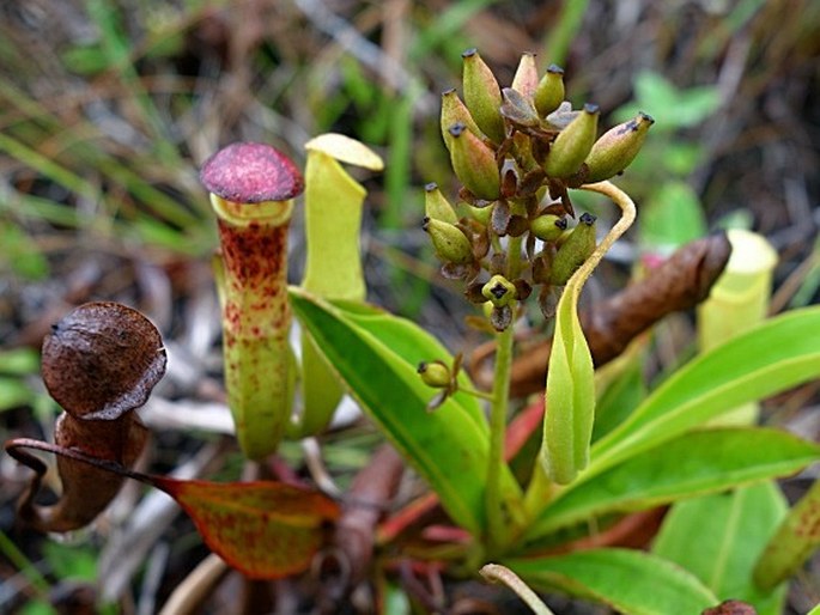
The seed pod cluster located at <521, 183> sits 0.311 m from the camera.
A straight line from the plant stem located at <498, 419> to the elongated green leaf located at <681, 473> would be 0.059 m long.
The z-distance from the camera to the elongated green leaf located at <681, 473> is 0.388 m.
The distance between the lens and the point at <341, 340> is 0.369 m.
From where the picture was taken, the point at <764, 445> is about 0.385 m away.
